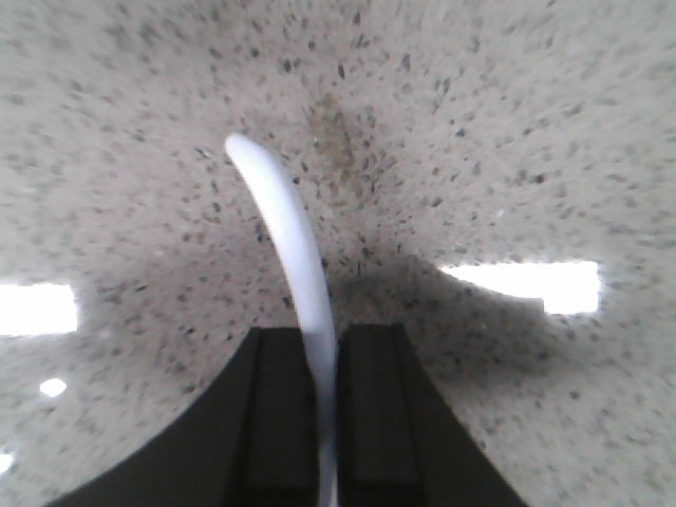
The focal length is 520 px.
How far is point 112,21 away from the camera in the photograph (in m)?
0.14

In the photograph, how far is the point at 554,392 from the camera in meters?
0.15

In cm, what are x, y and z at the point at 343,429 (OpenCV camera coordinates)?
(0.3, 3.2, 8.5)

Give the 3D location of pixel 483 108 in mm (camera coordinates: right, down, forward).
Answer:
(42, -33, 139)

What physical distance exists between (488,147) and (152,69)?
0.308 ft

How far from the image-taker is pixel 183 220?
14.8cm

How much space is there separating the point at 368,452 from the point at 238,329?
79 mm

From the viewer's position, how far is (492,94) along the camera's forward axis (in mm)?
139

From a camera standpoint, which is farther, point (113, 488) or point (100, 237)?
point (100, 237)

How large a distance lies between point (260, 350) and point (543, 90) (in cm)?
9.9

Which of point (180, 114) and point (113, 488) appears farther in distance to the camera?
point (180, 114)

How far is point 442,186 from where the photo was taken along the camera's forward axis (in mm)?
142

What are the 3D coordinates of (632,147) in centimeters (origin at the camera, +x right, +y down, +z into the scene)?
(8.1, -2.2, 13.8)

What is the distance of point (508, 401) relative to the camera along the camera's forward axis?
0.487 feet

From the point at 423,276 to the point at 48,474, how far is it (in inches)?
5.10

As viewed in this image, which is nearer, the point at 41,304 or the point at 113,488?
the point at 113,488

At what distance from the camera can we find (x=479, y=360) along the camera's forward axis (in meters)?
0.15

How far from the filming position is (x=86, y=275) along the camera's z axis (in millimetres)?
153

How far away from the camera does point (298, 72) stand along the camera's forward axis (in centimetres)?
14.1

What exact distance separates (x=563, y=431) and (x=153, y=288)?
0.406 feet

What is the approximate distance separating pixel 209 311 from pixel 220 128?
52 millimetres
